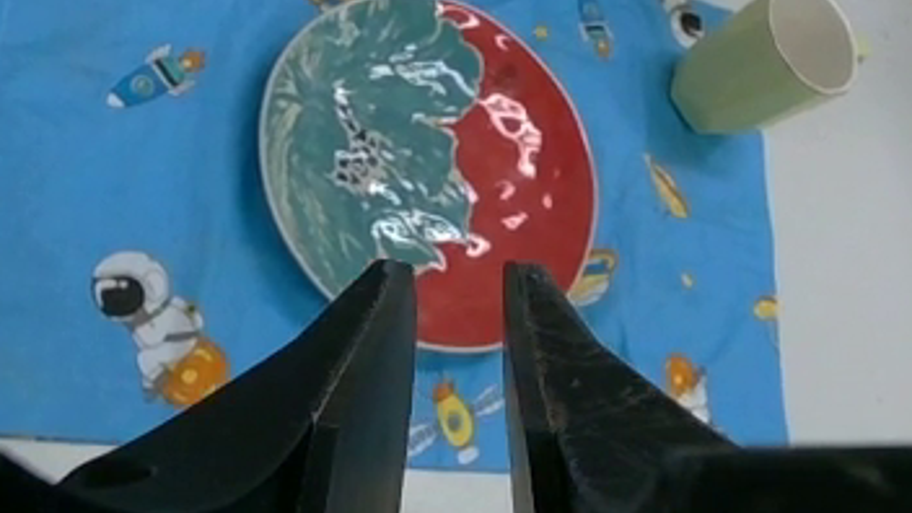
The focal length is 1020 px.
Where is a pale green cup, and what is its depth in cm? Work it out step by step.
Position in the image: (781, 58)
Edges: (686, 121), (844, 16)
Size in pixels = √((844 - 686)² + (121 - 16)²) = 190 px
Physical size ≈ 12.5 cm
Distance = focal length · physical size / size in pixels = 1020 · 12.5 / 190 = 67.1 cm
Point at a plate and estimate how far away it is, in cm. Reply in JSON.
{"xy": [423, 143], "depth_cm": 59.3}
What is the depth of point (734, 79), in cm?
67.0
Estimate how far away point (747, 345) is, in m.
0.686
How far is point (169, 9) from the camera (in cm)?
54.3
